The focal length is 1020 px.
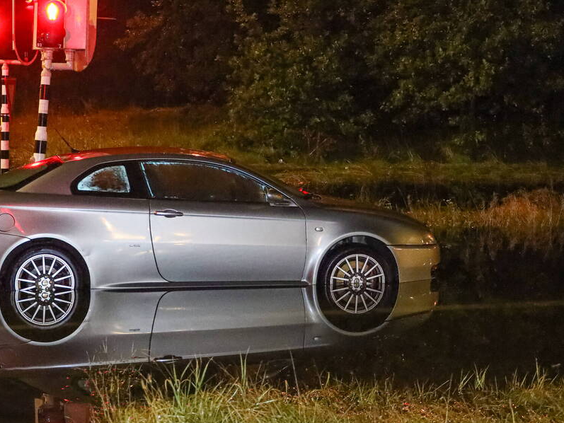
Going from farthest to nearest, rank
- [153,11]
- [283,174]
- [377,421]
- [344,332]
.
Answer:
[153,11]
[283,174]
[344,332]
[377,421]

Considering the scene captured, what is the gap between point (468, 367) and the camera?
6881mm

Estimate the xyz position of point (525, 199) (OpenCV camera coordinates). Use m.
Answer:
(3.67, -0.19, 15.45)

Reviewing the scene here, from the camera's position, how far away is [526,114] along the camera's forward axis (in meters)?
27.8

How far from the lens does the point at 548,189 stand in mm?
17579

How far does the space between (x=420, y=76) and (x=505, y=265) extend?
13.6m

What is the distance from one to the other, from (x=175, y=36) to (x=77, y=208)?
67.9 feet

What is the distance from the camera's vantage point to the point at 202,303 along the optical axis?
8.71 m

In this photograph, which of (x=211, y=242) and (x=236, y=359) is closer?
(x=236, y=359)

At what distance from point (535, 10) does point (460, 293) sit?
14984 mm

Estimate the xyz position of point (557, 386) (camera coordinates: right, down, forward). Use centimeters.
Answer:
(172, 109, 638)

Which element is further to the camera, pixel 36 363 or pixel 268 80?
pixel 268 80

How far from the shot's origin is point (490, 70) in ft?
75.9

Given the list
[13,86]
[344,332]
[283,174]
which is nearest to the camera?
[344,332]

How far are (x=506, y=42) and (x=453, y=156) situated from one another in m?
3.55

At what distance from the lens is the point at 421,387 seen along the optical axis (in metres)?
6.26

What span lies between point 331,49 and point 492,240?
1226cm

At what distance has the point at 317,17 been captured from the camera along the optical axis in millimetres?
24210

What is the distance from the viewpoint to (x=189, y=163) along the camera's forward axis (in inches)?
358

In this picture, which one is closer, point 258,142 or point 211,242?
point 211,242

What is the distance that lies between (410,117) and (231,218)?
16676mm

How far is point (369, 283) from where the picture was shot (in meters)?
9.21

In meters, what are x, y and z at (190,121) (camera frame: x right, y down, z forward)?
(-2.77, -2.74, 30.87)
